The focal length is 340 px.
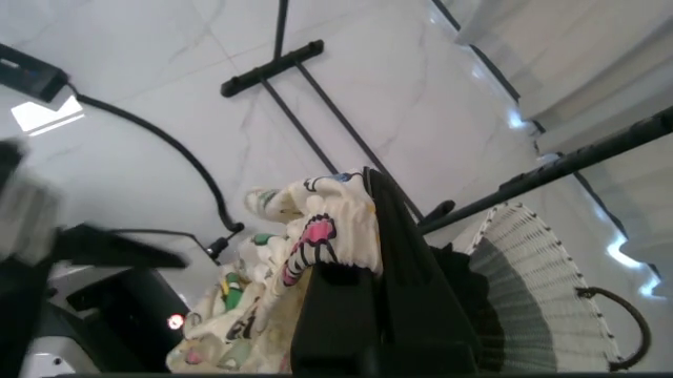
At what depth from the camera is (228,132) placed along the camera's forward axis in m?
1.04

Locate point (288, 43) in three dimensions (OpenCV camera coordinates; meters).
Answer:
(-0.161, -0.521, 1.206)

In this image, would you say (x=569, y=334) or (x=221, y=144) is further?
(x=221, y=144)

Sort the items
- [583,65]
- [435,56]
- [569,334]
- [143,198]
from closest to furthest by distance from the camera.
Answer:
[569,334] → [143,198] → [583,65] → [435,56]

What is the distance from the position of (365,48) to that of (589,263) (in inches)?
45.14

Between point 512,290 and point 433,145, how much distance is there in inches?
22.74

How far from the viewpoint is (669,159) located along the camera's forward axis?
1.06 metres

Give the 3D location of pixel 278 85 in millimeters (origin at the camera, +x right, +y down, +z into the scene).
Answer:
(-187, -349, 1137)

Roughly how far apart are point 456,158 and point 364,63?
485 millimetres

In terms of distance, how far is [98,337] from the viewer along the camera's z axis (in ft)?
1.45

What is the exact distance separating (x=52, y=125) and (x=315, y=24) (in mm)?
897

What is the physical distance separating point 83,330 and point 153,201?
1.834ft

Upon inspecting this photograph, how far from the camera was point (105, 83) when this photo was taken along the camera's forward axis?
0.99 metres

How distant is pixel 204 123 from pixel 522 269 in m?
0.94

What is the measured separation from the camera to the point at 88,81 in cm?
97.9

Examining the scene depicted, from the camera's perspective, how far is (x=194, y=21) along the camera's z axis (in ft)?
3.72

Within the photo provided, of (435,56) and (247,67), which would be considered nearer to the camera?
(247,67)

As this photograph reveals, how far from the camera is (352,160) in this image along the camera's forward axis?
1.12m

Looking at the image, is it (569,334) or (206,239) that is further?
(206,239)

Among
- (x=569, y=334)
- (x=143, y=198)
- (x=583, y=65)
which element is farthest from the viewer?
(x=583, y=65)

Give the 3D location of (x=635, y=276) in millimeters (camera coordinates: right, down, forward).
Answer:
(1136, 327, 1263)

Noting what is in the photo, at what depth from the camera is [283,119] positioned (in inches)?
43.39

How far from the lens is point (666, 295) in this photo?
1.24 meters
